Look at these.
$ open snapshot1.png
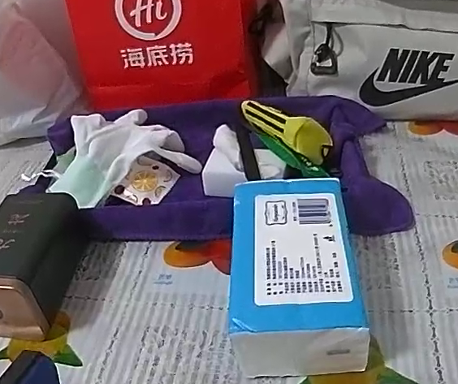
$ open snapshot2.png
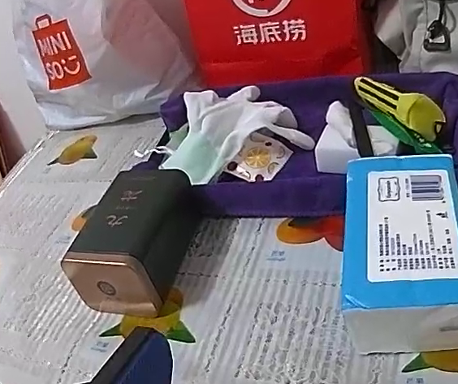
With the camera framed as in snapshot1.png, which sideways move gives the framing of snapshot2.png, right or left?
left

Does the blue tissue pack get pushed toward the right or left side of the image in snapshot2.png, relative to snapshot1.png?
right

